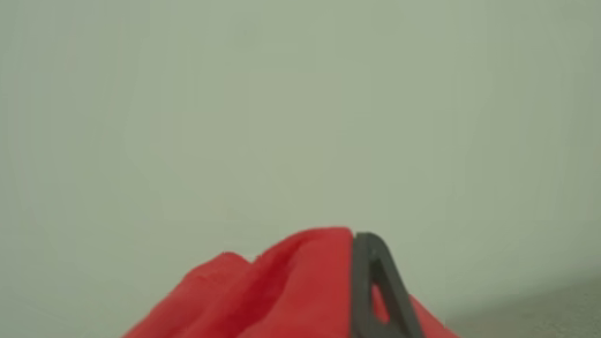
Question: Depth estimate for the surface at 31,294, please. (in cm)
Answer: 39.9 cm

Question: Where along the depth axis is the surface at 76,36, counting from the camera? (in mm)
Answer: 353 mm

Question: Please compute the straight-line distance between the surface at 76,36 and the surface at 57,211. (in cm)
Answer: 11.1 cm

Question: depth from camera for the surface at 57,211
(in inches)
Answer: 15.1 in

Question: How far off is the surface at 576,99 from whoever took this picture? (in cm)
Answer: 43.2 cm

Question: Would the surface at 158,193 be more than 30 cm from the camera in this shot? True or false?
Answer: true

